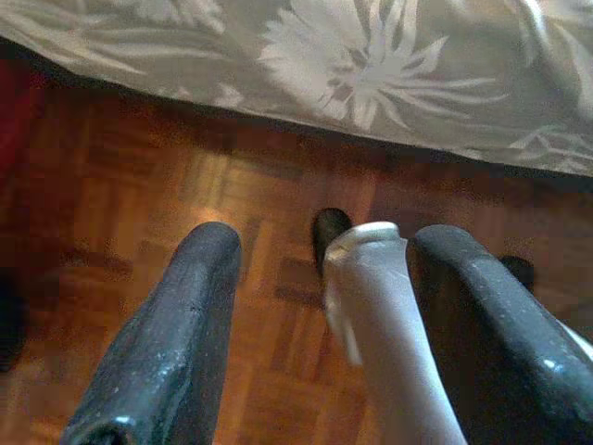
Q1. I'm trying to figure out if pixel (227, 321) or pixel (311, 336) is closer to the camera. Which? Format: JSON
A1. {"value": "pixel (227, 321)"}

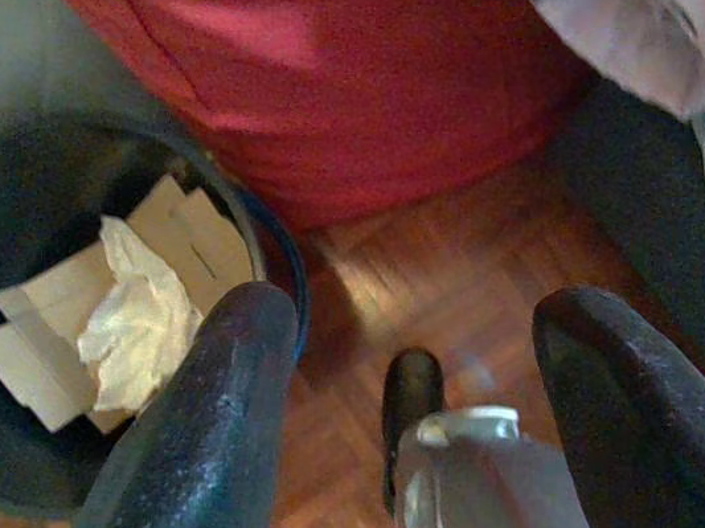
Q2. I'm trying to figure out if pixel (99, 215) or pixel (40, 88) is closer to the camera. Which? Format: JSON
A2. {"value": "pixel (40, 88)"}

